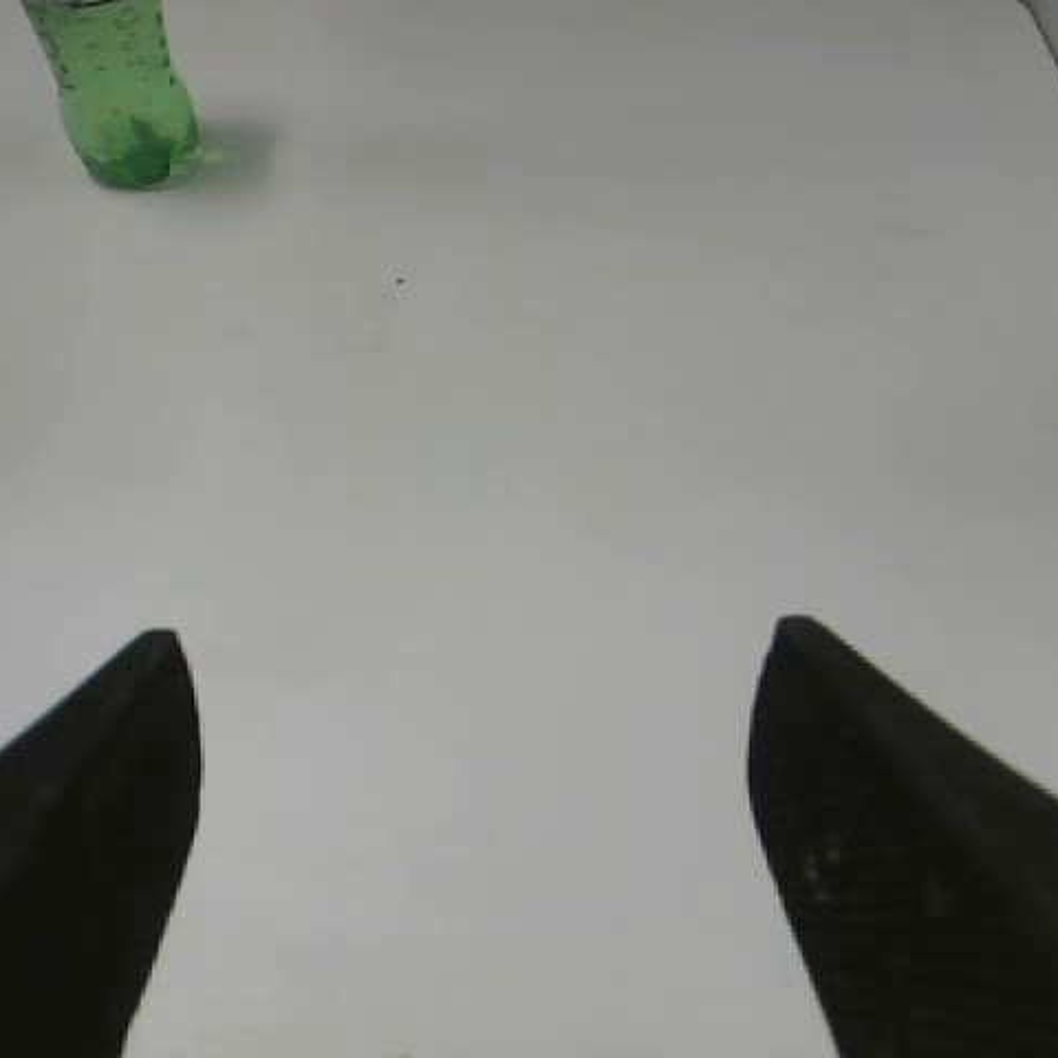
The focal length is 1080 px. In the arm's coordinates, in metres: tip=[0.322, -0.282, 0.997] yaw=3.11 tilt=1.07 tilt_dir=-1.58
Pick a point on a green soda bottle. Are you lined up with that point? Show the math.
Green soda bottle: at (115, 91)
Spot straight below the gripper: below the image
Gap right in the image ≈ -0.158 m
Gap up in the image ≈ 0.374 m
Image right, in the arm's axes = (cos(yaw), sin(yaw)) = (cos(3.11), sin(3.11)) = (-1.000, 0.032)
Image up, in the arm's axes = (-sin(yaw), cos(yaw)) = (-0.032, -1.000)
Move = gap right × image right + gap up × image up = -0.158 × (-1.000, 0.032) + 0.374 × (-0.032, -1.000) = (0.146, -0.379) m
Goal = tip + move = (0.322, -0.282) + (0.146, -0.379) = (0.468, -0.661) m
Distance to move = √(0.146² + (-0.379)²) = 0.406 m
Lined up (within 0.02 m)? 0.406 ≥ 0.02, so no
